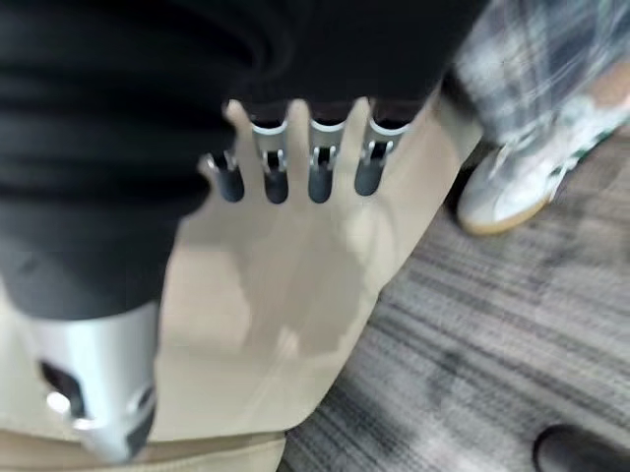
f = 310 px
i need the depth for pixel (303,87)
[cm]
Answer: Pixel (303,87) appears at a camera distance of 7.4 cm.
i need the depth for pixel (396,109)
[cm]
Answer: Pixel (396,109) appears at a camera distance of 10.3 cm.
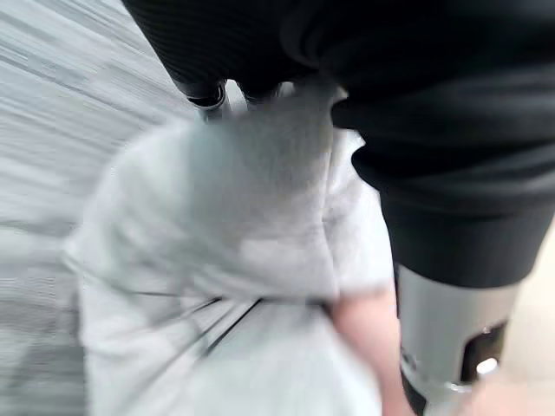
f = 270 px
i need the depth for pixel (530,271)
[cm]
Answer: Pixel (530,271) appears at a camera distance of 6.1 cm.
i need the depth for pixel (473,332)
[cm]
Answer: Pixel (473,332) appears at a camera distance of 6.7 cm.
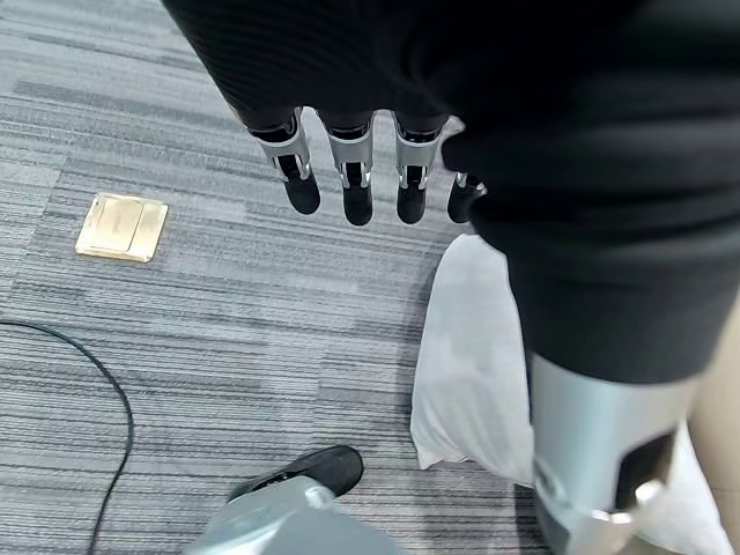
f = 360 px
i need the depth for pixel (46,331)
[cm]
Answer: Pixel (46,331) appears at a camera distance of 51.4 cm.
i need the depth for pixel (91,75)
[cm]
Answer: Pixel (91,75) appears at a camera distance of 65.3 cm.
